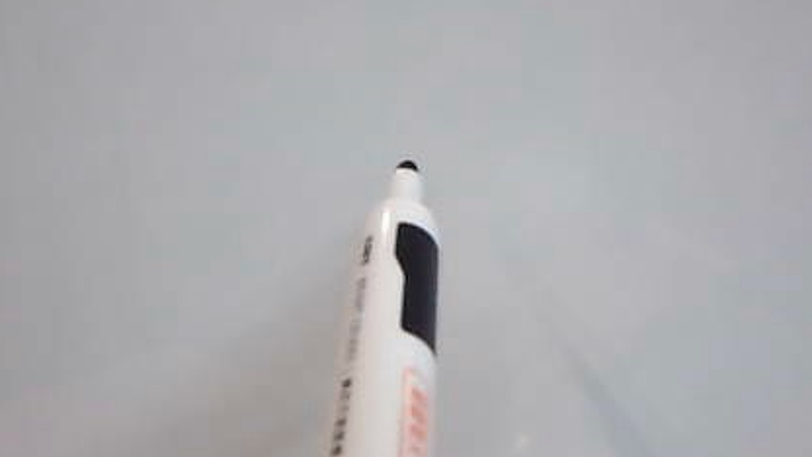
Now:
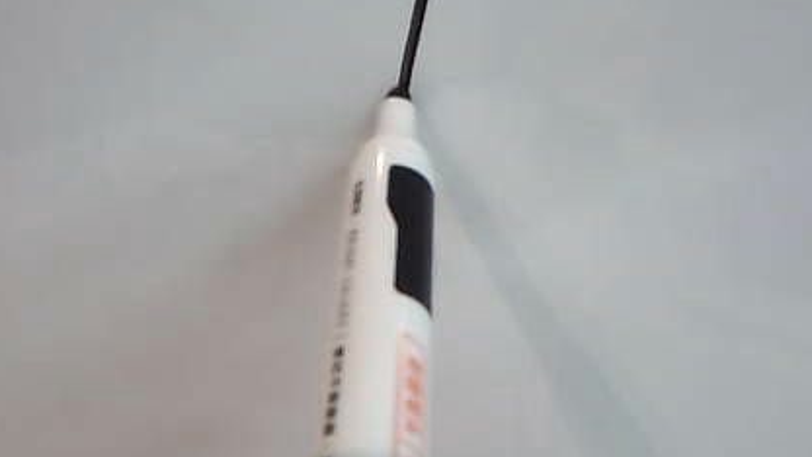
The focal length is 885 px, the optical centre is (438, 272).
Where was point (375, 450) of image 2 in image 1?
moved
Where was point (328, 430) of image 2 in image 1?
moved
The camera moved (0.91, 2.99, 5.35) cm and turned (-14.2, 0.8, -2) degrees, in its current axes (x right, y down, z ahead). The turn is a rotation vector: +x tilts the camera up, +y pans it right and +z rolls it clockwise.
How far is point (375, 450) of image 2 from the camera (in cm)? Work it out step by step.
Match in image 1: it moved, so can't triangulate
Depth ≈ 11.2 cm
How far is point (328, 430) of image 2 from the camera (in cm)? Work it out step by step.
Match in image 1: it moved, so can't triangulate
Depth ≈ 11.5 cm
